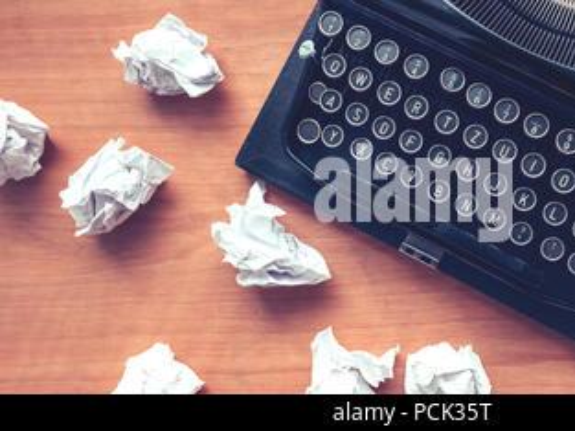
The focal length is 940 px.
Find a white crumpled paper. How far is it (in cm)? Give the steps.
Position in the image: (267, 246)
Edges: (226, 209), (318, 283)
Size in the image = √((318 - 226)² + (283 - 209)²) = 118 px
True size ≈ 7.1 cm
Depth = focal length · true size / size in the image = 940 · 7.1 / 118 = 56.6 cm
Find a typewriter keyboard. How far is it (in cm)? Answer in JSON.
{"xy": [504, 125], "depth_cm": 54.8}
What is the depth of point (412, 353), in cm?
57.8
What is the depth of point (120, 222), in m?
0.583
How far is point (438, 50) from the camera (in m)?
0.543
